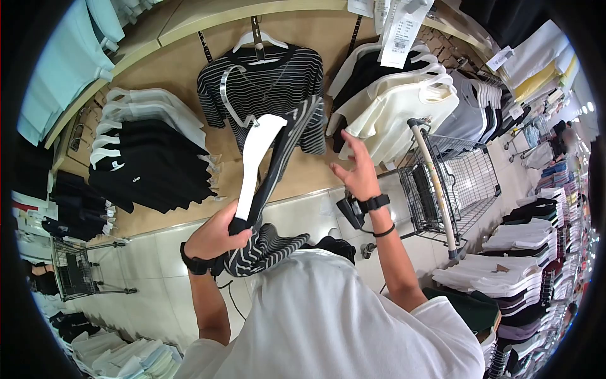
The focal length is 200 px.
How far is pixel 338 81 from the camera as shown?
0.771 m

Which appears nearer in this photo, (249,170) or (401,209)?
(249,170)

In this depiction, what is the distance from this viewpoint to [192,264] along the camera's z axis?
0.255m

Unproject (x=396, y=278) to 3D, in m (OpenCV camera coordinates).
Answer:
(0.184, 0.195, 0.342)

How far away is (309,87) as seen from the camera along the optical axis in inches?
28.78

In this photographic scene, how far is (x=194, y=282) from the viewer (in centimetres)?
26.6

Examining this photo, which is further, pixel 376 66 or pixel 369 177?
pixel 376 66

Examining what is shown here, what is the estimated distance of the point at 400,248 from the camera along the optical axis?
349 mm

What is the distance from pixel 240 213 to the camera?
294 mm

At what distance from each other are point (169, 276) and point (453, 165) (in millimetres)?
2301

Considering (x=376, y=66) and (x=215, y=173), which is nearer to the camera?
(x=376, y=66)

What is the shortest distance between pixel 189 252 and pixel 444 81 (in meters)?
0.834

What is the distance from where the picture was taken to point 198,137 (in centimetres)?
72.4

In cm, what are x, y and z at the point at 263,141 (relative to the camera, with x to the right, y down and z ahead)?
(-6.5, -6.3, 27.5)

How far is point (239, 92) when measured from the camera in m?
0.669

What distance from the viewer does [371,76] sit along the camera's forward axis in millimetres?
592

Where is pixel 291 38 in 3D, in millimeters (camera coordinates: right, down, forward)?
(-63, -564, 594)

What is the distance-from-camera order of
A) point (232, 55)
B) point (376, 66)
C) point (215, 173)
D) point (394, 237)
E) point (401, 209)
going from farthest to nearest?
1. point (401, 209)
2. point (215, 173)
3. point (376, 66)
4. point (232, 55)
5. point (394, 237)

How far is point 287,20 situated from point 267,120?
1.750 feet

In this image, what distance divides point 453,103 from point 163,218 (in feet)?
6.346

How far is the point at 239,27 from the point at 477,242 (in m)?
2.508

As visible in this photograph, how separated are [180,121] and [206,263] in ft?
1.934

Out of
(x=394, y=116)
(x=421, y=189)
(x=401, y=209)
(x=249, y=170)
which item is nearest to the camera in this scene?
(x=249, y=170)
